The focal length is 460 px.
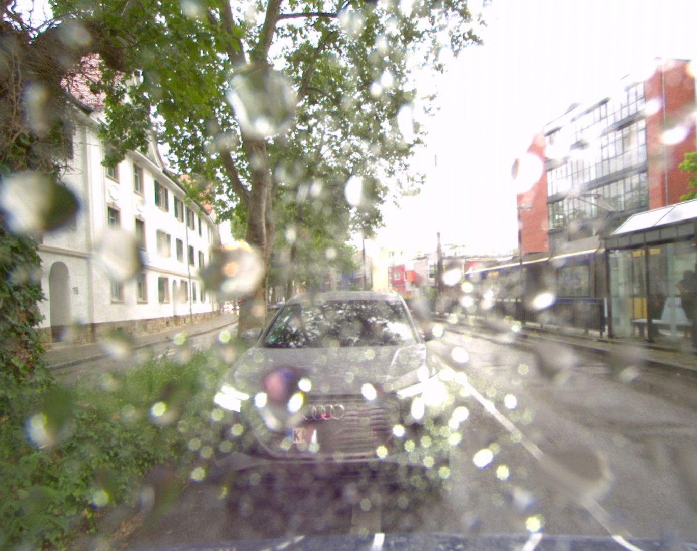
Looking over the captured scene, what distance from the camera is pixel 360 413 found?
10.1 feet

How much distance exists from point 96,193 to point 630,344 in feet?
71.2

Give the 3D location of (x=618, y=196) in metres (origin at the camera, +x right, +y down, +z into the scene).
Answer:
(21.65, -6.25, 35.97)

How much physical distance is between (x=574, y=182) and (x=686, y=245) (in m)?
33.6

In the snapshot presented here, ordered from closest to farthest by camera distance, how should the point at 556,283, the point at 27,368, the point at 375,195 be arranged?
1. the point at 27,368
2. the point at 556,283
3. the point at 375,195

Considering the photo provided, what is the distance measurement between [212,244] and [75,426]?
153ft

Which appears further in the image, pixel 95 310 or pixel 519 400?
pixel 95 310

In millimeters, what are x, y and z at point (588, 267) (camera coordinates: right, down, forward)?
(8841, -275, 16408)

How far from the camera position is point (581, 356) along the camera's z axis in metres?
11.1

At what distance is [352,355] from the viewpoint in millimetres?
5207

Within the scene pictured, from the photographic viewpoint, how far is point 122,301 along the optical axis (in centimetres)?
2376

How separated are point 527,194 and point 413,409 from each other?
165 feet

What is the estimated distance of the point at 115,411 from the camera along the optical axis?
6.13 m

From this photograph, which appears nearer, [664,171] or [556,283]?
[556,283]

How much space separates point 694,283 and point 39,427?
35.2ft

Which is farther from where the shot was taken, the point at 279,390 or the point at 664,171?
the point at 664,171

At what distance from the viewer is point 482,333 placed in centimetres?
1837

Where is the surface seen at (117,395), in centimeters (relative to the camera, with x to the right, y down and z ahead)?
(-318, 167, 659)

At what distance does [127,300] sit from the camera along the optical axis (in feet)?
78.7

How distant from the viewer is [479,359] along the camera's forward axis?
37.0ft

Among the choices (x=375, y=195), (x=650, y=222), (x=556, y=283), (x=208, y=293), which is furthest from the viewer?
(x=208, y=293)

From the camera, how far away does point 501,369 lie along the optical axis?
974 cm

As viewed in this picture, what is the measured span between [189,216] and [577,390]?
3503cm
